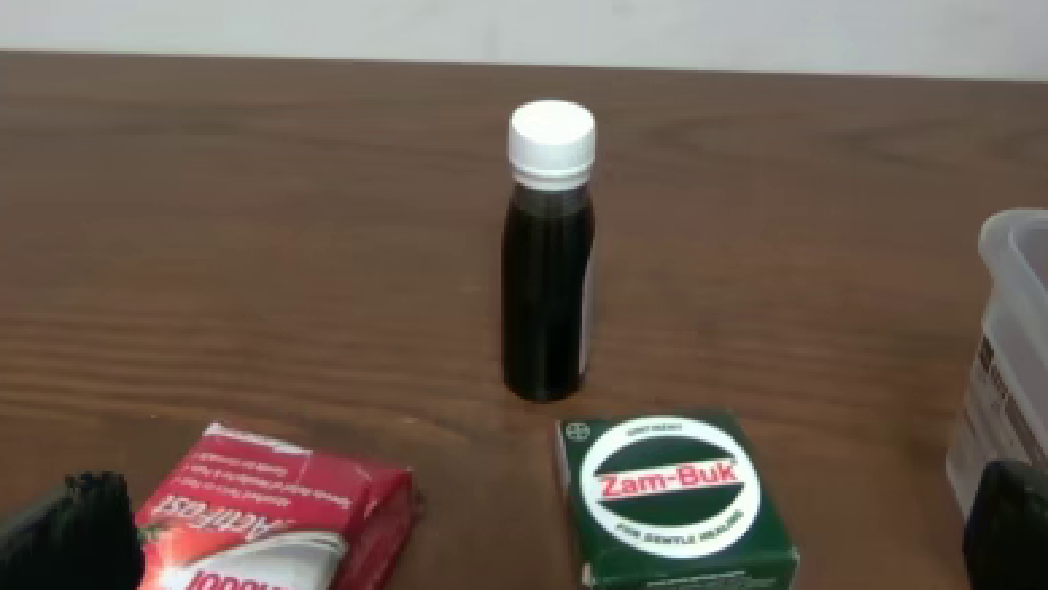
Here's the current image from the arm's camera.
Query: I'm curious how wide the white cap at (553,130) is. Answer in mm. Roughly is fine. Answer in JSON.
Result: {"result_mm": 28}
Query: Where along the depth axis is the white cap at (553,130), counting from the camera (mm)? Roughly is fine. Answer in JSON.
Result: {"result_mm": 290}
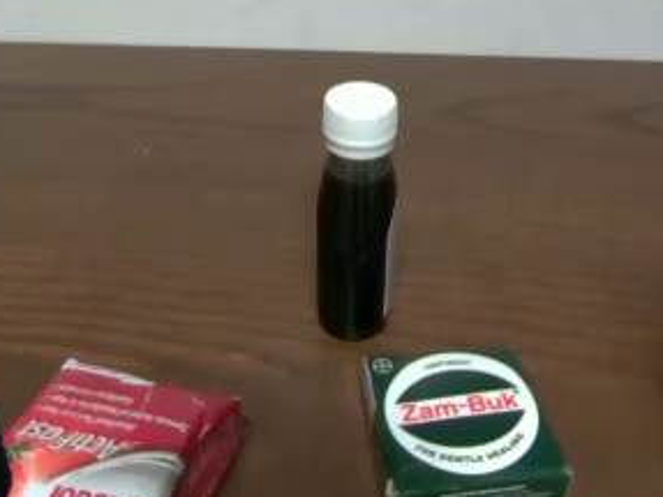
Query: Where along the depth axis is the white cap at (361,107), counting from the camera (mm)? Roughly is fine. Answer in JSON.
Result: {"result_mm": 290}
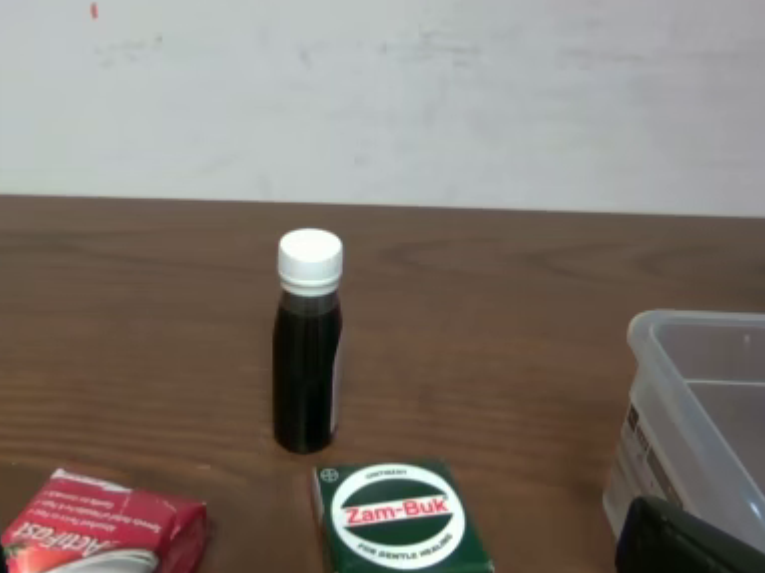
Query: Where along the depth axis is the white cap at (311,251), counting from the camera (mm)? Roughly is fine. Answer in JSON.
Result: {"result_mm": 290}
